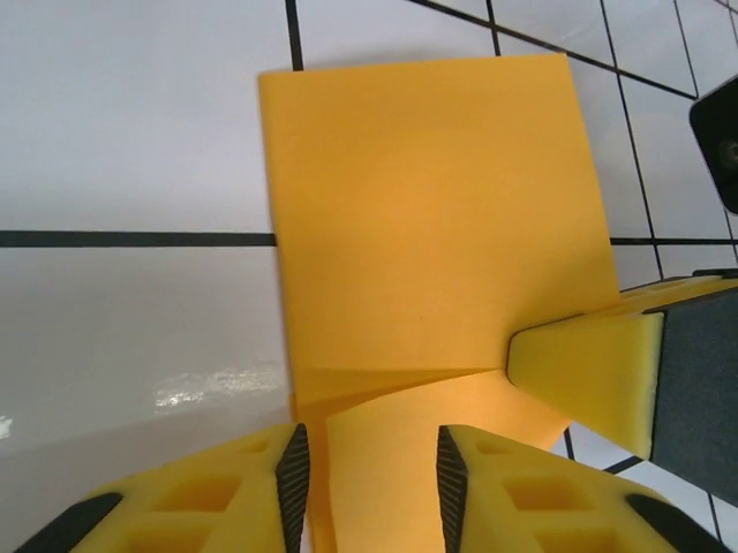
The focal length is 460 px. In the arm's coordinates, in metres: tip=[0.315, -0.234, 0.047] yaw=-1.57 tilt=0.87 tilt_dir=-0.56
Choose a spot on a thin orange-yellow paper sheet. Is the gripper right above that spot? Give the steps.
Thin orange-yellow paper sheet: at (439, 216)
Spot straight below the gripper: (300, 431)
Offset right in the picture ≈ 0.037 m
Offset up in the picture ≈ 0.065 m
Picture right, in the arm's axes = (cos(yaw), sin(yaw)) = (cos(-1.57), sin(-1.57)) = (0.001, -1.000)
Picture up, in the arm's axes = (-sin(yaw), cos(yaw)) = (1.000, 0.001)
Move = offset right × picture right + offset up × picture up = 0.037 × (0.001, -1.000) + 0.065 × (1.000, 0.001) = (0.065, -0.037) m
New position = tip + move = (0.315, -0.234) + (0.065, -0.037) = (0.380, -0.271) m
Distance to move = √(0.065² + (-0.037)²) = 0.075 m
Lined up (within 0.02 m)? 0.075 ≥ 0.02, so no
